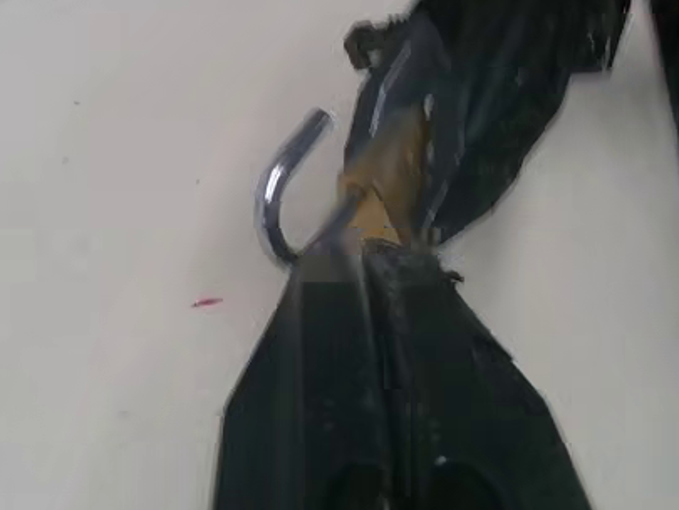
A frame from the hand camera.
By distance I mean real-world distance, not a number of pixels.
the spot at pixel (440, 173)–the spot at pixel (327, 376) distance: 60 mm
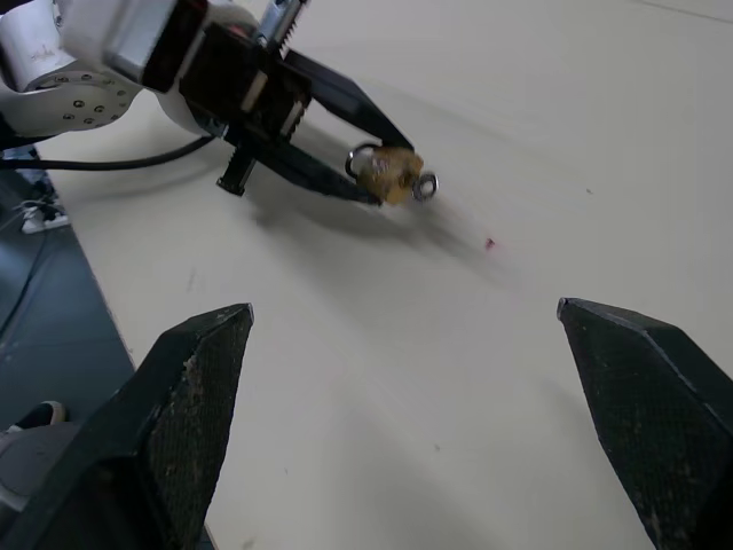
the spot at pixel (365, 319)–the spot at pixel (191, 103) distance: 117 mm
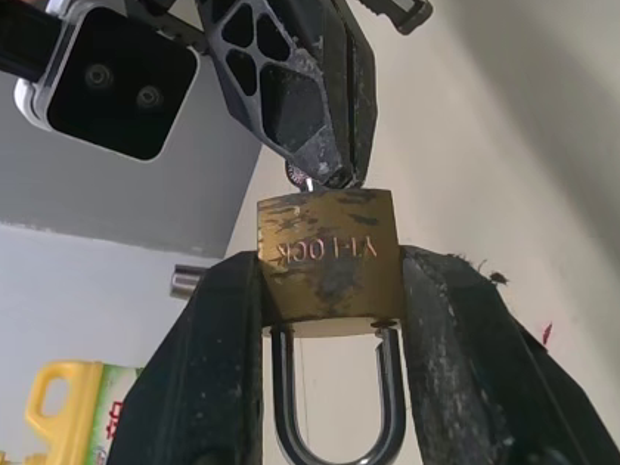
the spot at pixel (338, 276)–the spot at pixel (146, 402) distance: 38 mm
